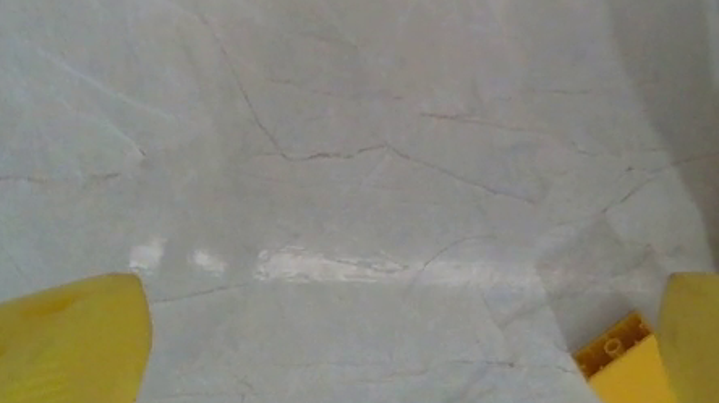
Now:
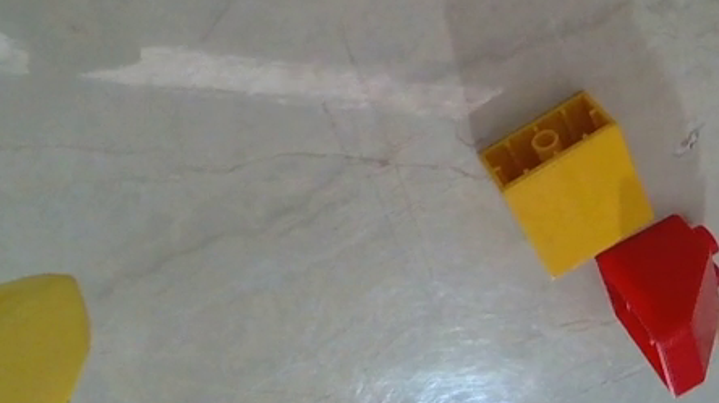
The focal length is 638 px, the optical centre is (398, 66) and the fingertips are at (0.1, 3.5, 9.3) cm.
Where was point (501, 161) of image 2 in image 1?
[585, 361]
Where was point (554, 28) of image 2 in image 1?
[606, 274]
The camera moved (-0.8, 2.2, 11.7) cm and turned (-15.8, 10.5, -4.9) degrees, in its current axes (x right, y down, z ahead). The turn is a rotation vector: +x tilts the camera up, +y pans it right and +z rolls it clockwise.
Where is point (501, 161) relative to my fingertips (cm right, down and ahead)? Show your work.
Match in image 1: (585, 361)
Lens distortion: small
Without the rotation = (585, 361) rotated by (15.8, -10.5, 4.9) degrees = (437, 170)
Disparity in x = 437 − 501 = -64 px
Pixels from centre = 437 − 398 = 39 px
Depth = (focal length × move right − pixels from centre × move ahead) / disparity = (638 × (-0.8) − 39 × 11.7) / (-64) = (-510.4 − 456.3) / (-64) = -966.7 / (-64) = 15.1 cm
Right of the camera = (x − centre x) × depth / focal length = (501 − 398) × 15.1 / 638 = 2.4 cm
Down from the camera = (y − centre y) × depth / focal length = (161 − 66) × 15.1 / 638 = 2.2 cm
Offset = (right, down, depth) − fingertips = (2.4, 2.2, 15.1) − (0.1, 3.5, 9.3) = (2.3, -1.3, 5.8) cm
Would closing now pinch that exact spot? no
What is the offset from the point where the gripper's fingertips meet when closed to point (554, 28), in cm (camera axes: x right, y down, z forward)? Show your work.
Match in image 1: (606, 274)
Lens distortion: small
Without the rotation = (606, 274) rotated by (15.8, -10.5, 4.9) degrees = (466, 97)
Disparity in x = 466 − 554 = -88 px
Pixels from centre = 466 − 398 = 68 px
Depth = (focal length × move right − pixels from centre × move ahead) / disparity = (638 × (-0.8) − 68 × 11.7) / (-88) = (-510.4 − 795.6) / (-88) = -1306 / (-88) = 14.8 cm
Right of the camera = (x − centre x) × depth / focal length = (554 − 398) × 14.8 / 638 = 3.6 cm
Down from the camera = (y − centre y) × depth / focal length = (28 − 66) × 14.8 / 638 = -0.9 cm
Offset = (right, down, depth) − fingertips = (3.6, -0.9, 14.8) − (0.1, 3.5, 9.3) = (3.5, -4.4, 5.5) cm
Would closing now pinch that exact spot? no
